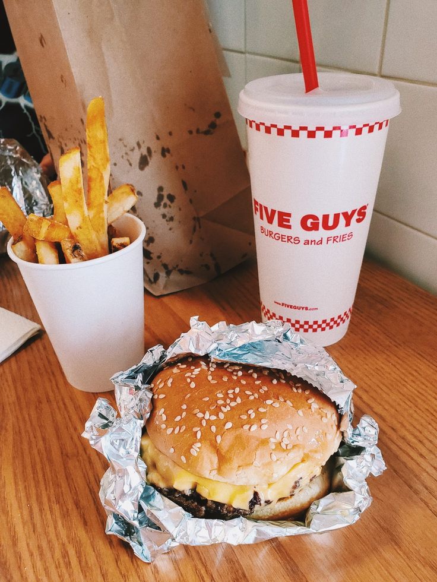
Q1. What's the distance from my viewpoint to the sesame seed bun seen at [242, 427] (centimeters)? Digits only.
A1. 34.5

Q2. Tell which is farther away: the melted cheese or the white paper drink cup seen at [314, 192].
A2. white paper drink cup

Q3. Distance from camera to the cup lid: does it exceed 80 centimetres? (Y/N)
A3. N

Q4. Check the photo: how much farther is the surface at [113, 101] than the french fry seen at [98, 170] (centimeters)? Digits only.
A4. 7.4

